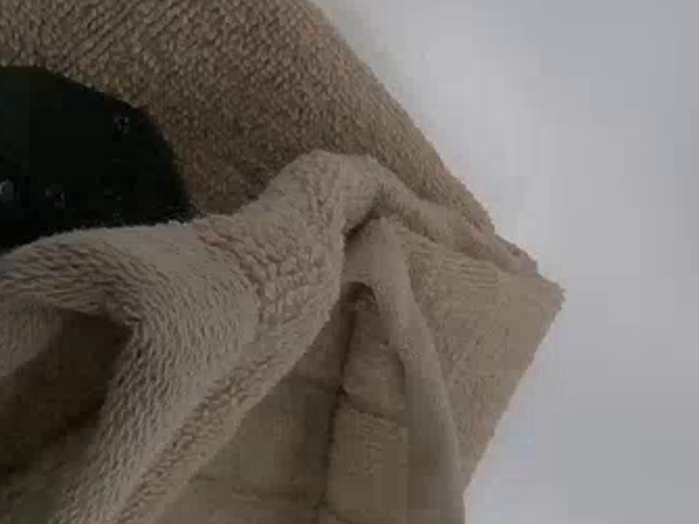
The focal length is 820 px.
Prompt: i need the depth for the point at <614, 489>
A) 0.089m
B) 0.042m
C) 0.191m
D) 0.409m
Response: D

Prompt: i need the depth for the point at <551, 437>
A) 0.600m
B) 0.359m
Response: B

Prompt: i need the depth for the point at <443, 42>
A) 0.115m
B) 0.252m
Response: B

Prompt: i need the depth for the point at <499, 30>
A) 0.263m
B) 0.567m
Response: A

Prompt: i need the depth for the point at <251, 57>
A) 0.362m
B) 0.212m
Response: B

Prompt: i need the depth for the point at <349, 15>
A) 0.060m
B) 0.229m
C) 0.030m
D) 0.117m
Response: B

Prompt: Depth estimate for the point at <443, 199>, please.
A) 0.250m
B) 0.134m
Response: A

